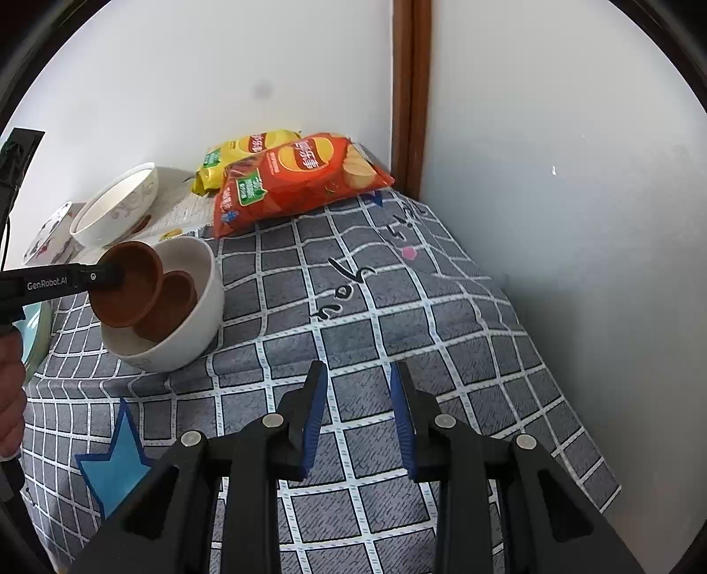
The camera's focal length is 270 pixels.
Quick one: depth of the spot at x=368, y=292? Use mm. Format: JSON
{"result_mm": 208}
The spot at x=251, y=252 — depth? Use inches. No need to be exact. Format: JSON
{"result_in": 10}
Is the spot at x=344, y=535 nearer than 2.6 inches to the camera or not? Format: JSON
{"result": false}
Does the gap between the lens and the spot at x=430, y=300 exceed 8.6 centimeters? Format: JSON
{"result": true}
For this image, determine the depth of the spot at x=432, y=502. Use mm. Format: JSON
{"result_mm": 127}
